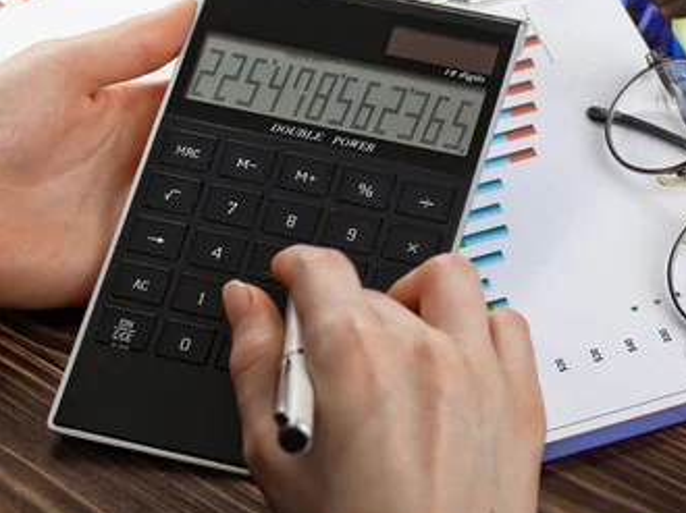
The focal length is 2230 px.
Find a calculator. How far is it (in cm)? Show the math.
Position in the image: (277, 183)
Opposite edges: (73, 433), (431, 5)
Apparent size = sqrt((431 - 73)^2 + (433 - 5)^2) = 558 px
True size: about 22.9 cm
Distance = focal length * true size / apparent size = 2230 * 22.9 / 558 = 91.5 cm
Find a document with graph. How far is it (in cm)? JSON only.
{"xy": [593, 223], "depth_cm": 93.3}
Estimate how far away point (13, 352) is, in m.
0.922
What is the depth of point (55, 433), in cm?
89.5
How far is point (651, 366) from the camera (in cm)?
89.3
